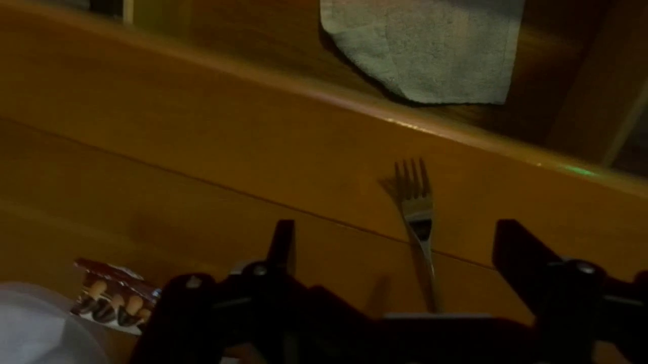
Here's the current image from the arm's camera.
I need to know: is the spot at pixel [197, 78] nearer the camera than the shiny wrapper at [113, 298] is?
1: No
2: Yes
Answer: 2: Yes
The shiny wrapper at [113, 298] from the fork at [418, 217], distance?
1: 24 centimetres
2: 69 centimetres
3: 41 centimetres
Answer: 1: 24 centimetres
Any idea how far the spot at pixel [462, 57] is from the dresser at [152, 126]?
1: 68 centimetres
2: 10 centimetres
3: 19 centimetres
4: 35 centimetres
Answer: 4: 35 centimetres
